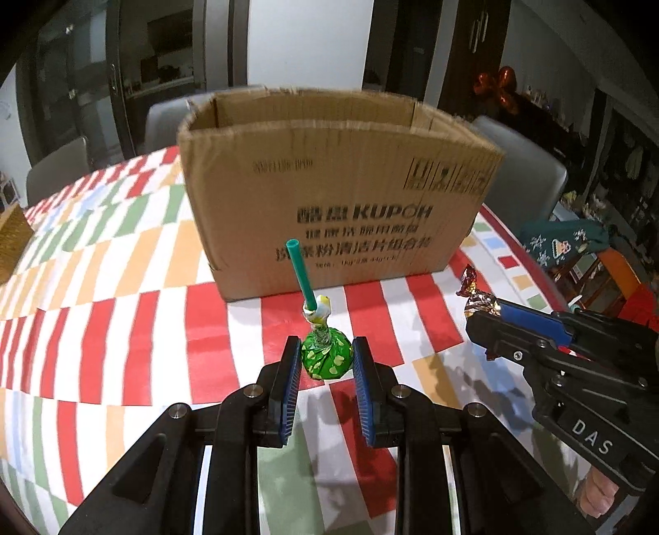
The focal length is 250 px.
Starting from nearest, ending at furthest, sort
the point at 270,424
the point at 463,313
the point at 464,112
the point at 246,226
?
the point at 270,424 < the point at 246,226 < the point at 463,313 < the point at 464,112

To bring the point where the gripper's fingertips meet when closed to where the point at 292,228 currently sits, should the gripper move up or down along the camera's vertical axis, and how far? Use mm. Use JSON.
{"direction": "up", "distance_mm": 69}

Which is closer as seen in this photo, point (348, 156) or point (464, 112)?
point (348, 156)

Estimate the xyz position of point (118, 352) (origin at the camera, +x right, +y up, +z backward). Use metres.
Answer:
(-0.189, -0.066, -0.166)

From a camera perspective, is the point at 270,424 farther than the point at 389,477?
No

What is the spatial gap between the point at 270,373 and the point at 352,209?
0.115 meters

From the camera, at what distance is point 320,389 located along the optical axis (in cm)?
17.4

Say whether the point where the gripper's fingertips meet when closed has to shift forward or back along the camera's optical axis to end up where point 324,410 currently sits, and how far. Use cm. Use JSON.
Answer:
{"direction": "forward", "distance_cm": 3.3}

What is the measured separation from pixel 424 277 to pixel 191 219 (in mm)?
285

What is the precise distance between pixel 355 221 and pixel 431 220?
66mm

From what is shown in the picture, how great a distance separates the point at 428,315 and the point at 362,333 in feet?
0.224

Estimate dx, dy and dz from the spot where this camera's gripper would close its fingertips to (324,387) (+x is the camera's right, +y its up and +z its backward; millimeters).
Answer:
(-1, -45, -45)

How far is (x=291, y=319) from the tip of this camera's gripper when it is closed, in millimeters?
84

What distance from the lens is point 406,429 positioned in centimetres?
6.1

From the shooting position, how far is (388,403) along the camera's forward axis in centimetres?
7.6

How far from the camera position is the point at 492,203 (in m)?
0.611

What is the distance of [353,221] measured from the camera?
0.170 metres

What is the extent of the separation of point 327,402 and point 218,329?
0.348 ft

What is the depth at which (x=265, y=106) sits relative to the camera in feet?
0.669

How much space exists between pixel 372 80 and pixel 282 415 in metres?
3.709

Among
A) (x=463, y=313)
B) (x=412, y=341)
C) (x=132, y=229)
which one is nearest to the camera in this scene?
(x=412, y=341)

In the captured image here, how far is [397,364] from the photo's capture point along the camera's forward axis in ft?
0.626

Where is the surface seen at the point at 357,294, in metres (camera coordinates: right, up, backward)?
(0.029, -0.013, -0.232)

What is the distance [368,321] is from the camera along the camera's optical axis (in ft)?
0.703

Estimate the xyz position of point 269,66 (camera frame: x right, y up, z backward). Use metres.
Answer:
(-0.267, 1.014, -0.862)

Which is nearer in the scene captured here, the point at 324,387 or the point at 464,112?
the point at 324,387

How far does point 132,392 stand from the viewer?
148mm
